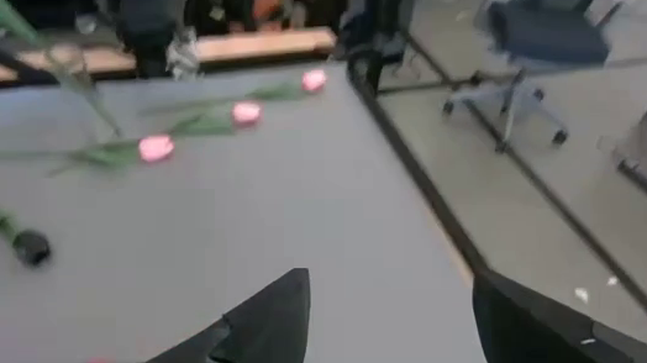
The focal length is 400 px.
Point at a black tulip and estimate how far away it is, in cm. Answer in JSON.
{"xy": [30, 243], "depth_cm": 47.2}
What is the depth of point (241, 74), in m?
0.77
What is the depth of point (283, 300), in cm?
8.2
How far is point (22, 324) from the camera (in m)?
0.44
